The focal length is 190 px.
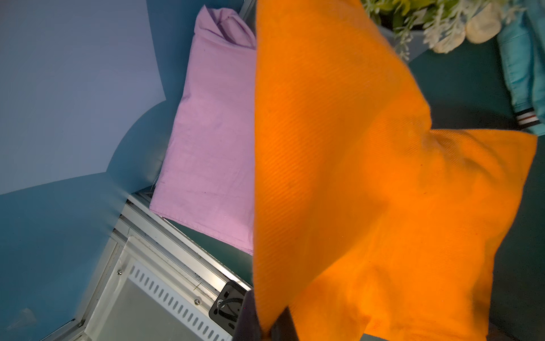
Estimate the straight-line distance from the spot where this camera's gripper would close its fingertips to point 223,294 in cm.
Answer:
25.3

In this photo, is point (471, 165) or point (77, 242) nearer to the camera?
point (471, 165)

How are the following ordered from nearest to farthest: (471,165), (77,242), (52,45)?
(52,45) < (471,165) < (77,242)

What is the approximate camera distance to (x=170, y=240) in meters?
0.33

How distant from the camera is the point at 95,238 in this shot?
31.5cm

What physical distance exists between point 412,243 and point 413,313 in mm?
85

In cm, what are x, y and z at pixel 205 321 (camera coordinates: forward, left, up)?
(32.2, 11.0, -23.1)

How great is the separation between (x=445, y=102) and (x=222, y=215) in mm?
322

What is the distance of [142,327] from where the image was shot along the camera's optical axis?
34.8cm

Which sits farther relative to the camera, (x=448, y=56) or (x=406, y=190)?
(x=448, y=56)

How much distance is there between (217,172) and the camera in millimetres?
277

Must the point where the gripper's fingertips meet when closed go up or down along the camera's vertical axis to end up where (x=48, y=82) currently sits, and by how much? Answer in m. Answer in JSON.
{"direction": "up", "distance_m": 0.126}

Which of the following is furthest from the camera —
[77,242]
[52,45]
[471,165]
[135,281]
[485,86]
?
[135,281]

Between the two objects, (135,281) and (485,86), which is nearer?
(485,86)

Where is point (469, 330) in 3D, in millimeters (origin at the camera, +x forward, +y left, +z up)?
(217, -228, -166)

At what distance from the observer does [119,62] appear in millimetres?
211

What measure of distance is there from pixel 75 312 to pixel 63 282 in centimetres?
11.1

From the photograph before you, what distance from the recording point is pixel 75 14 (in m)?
0.16

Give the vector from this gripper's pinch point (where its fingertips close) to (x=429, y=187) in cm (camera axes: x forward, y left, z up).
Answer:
(9.8, -16.2, 3.8)

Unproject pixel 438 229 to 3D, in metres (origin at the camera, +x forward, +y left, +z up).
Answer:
(0.212, -0.187, -0.057)

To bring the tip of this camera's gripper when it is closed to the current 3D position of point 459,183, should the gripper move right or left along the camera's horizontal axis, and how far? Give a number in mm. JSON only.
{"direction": "right", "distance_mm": 196}

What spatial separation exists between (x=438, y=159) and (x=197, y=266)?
0.35 m

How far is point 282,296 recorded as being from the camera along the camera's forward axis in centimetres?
7.3

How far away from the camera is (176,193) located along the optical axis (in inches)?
11.41

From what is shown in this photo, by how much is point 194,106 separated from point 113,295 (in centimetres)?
36.1

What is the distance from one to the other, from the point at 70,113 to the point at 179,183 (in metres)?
0.14

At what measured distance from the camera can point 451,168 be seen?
19.1cm
